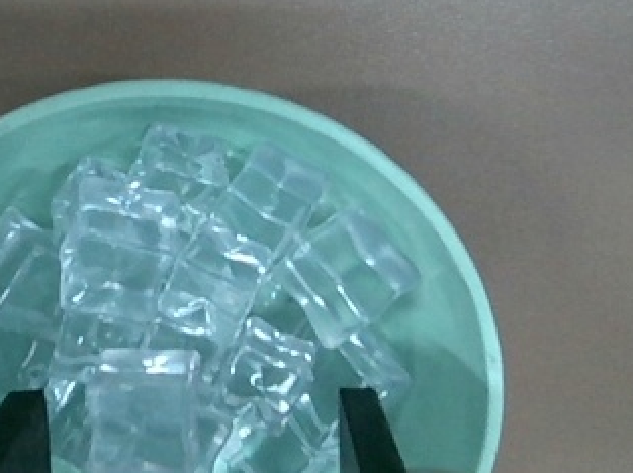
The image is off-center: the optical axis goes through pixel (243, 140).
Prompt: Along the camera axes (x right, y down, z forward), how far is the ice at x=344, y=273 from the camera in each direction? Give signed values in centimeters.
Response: 2.4, 3.1, 18.2

